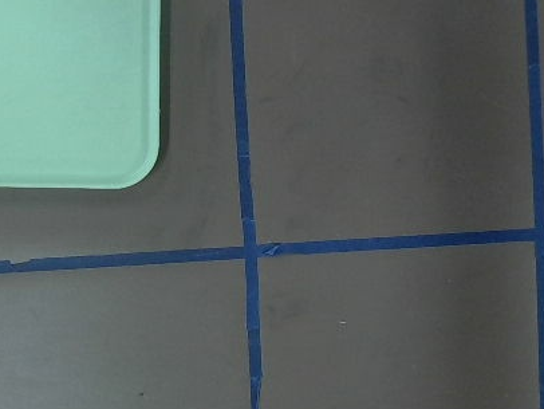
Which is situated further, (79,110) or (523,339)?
(523,339)

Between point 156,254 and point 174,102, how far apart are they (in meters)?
0.121

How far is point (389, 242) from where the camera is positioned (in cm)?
50.9

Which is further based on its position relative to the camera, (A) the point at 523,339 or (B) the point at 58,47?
(A) the point at 523,339

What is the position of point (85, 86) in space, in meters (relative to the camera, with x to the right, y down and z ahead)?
(-0.146, -0.092, 0.482)

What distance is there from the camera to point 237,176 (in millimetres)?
496

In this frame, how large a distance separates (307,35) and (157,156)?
0.499ft

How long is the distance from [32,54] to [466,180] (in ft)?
1.173

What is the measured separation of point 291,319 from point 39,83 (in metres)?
0.272

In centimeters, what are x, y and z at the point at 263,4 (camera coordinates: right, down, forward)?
(-0.7, -15.7, 49.8)

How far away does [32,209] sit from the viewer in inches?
18.88

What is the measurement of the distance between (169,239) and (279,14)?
0.648 ft

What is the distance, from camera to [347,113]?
505 millimetres

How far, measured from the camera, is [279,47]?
1.639 feet

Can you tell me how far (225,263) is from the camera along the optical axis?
19.51 inches

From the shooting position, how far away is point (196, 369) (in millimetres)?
493

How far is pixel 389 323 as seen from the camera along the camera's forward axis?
0.509 meters

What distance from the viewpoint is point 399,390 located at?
20.09 inches

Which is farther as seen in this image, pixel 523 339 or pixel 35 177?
pixel 523 339

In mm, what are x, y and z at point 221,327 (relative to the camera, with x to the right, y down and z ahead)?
(-40, 99, 495)

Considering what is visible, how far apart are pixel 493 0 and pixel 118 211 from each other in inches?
13.48
